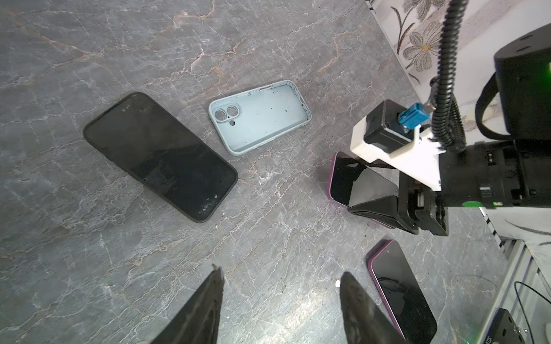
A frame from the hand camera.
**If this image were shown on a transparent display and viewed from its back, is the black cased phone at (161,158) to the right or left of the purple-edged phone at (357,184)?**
right

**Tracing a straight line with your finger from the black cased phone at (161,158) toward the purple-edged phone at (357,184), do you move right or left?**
right

